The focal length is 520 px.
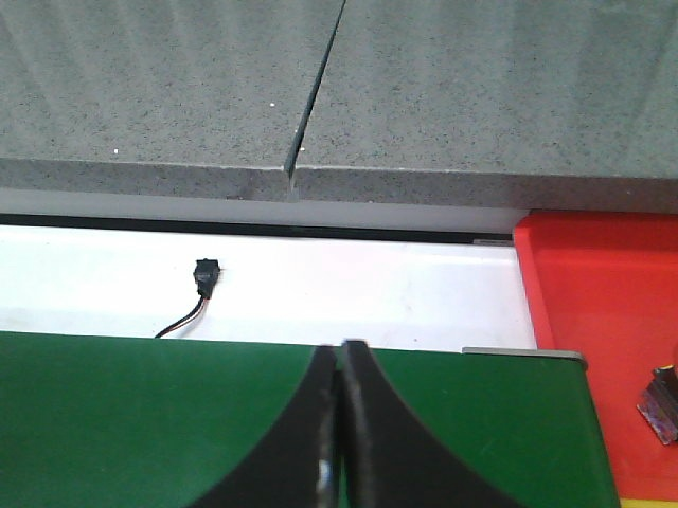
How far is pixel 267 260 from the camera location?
20.41 inches

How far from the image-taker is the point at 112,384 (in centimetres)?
34.4

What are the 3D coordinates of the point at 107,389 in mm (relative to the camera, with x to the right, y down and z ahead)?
(-148, 96, 342)

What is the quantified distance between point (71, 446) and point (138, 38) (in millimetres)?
542

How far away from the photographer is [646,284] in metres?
0.471

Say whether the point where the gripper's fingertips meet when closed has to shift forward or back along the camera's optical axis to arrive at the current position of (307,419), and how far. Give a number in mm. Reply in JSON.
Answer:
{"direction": "back", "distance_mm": 36}

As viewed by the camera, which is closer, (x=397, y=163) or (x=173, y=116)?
(x=397, y=163)

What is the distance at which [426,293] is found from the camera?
47.8 centimetres

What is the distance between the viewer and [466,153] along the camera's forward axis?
469 millimetres

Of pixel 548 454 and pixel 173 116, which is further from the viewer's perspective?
pixel 173 116

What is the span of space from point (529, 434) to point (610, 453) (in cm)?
10.1

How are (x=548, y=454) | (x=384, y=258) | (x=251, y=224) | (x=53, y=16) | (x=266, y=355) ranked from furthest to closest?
(x=53, y=16)
(x=251, y=224)
(x=384, y=258)
(x=266, y=355)
(x=548, y=454)

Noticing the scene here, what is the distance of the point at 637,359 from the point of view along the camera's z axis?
0.417 meters

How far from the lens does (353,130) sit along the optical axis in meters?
0.505

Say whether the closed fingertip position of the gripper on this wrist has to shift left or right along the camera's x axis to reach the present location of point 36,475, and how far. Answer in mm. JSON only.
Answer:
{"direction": "left", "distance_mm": 176}

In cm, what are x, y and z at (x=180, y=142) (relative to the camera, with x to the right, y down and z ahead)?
(-14.9, -9.6, 50.3)

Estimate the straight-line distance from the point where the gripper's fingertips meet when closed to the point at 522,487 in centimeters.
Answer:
22.3

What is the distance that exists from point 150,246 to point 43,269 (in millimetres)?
104

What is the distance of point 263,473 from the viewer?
0.067 m

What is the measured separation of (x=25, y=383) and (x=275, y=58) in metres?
0.439

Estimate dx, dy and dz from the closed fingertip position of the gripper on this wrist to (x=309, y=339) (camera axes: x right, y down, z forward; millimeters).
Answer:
(-25, 52, 332)

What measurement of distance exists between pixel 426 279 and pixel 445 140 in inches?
5.18

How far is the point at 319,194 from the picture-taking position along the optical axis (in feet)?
1.592

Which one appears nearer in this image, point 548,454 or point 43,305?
point 548,454

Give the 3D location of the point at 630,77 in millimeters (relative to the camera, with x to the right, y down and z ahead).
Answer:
(311, -173, 555)

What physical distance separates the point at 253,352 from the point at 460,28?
51.5cm

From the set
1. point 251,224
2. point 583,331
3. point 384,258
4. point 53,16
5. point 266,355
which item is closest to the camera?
point 266,355
